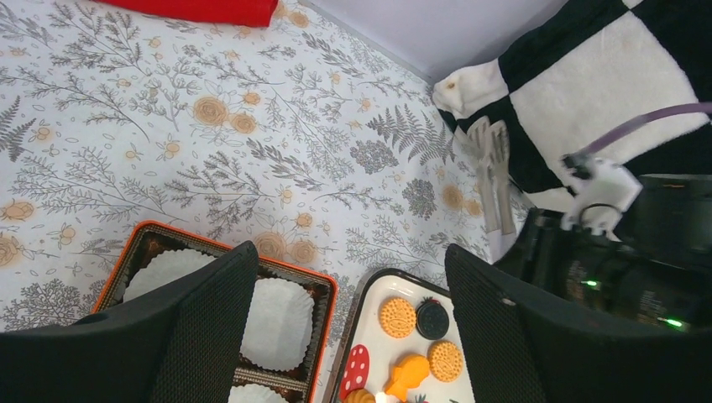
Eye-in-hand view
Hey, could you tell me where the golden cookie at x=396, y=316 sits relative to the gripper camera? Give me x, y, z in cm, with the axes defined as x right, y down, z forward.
(4.7, 13.6, 43.9)
